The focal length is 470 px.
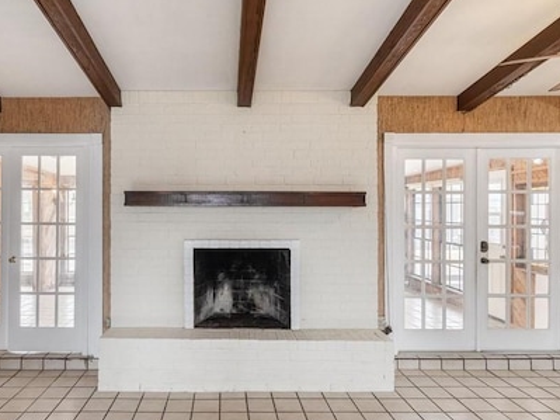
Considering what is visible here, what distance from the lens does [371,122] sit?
4.20 m

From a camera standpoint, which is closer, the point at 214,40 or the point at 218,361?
the point at 214,40

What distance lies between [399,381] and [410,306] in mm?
718

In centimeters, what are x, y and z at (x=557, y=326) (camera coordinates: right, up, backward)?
(245, -104, -459)

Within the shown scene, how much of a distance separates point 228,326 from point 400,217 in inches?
70.9

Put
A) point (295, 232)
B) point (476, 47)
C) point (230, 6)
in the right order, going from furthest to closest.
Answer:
point (295, 232) → point (476, 47) → point (230, 6)

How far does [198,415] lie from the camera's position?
316 centimetres

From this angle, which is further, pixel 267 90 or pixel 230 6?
pixel 267 90

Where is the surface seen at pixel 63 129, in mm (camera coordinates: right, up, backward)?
(-1906, 707, -3898)

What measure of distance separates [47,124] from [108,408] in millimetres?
2417

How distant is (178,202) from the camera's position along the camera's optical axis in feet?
12.4

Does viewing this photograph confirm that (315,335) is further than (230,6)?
Yes

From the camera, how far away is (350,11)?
9.28ft

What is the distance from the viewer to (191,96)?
3973 millimetres

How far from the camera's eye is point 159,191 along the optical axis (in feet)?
12.5

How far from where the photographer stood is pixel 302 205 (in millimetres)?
3923

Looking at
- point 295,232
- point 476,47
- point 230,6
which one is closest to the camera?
point 230,6

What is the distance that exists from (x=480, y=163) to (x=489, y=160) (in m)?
0.09

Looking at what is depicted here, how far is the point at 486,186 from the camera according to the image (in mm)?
4501

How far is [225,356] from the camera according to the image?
364cm

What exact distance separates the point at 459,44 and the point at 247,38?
1.53 metres

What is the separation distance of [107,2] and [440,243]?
3426 millimetres

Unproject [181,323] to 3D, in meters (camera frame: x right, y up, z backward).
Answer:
(-0.85, -0.97, -3.95)
